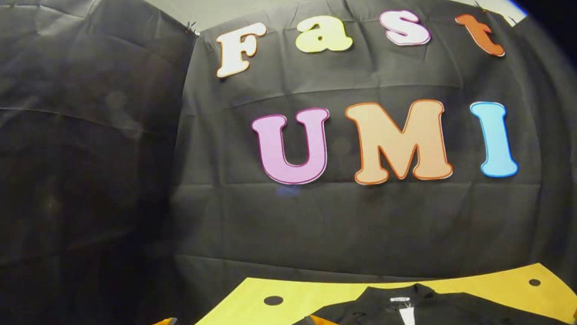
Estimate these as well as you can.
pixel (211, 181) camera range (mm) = 986
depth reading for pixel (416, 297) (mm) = 440
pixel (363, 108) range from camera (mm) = 834
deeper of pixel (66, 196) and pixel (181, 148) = pixel (181, 148)
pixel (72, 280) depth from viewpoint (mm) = 346
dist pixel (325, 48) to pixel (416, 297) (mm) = 1012
